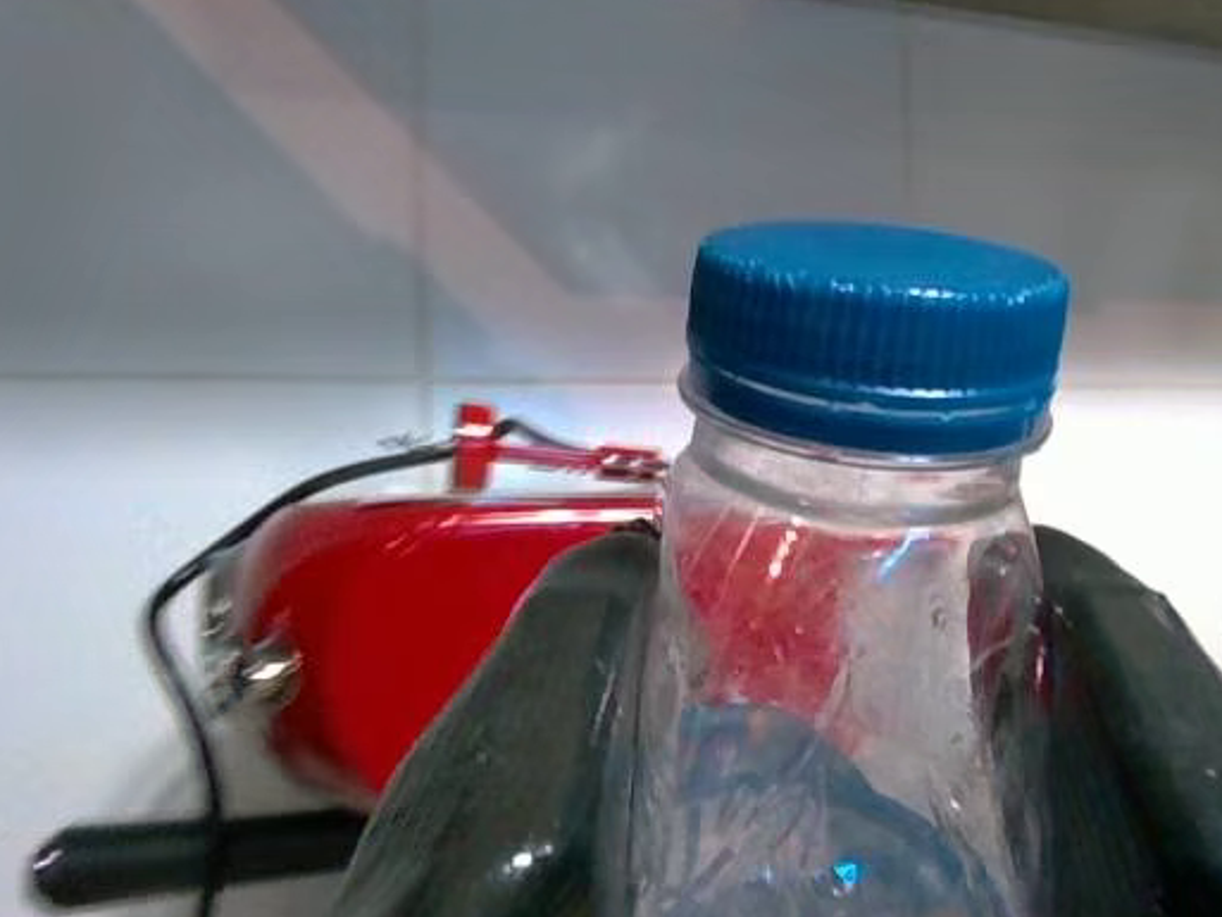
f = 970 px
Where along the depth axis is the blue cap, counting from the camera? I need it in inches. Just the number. 2.6
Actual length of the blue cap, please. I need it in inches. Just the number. 1.1
